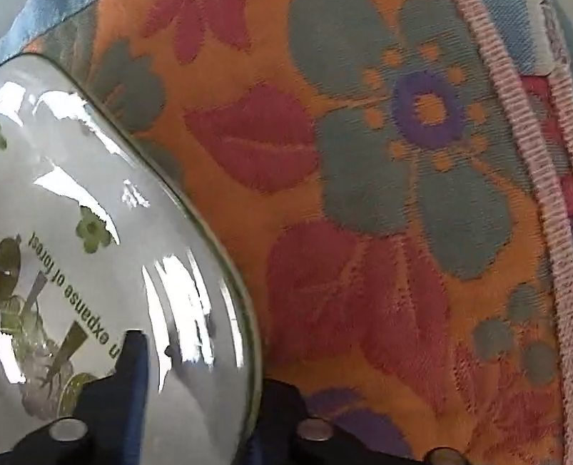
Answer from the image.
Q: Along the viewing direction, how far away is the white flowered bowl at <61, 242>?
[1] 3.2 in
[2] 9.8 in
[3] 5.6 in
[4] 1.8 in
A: [3] 5.6 in
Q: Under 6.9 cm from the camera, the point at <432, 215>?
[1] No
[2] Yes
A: [1] No
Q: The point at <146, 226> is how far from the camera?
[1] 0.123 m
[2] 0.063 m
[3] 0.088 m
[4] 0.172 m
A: [1] 0.123 m
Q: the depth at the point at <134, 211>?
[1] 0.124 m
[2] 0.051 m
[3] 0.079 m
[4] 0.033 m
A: [1] 0.124 m
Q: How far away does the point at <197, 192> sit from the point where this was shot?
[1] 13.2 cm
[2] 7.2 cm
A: [1] 13.2 cm
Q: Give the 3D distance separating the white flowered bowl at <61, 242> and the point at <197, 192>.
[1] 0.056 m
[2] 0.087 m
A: [1] 0.056 m
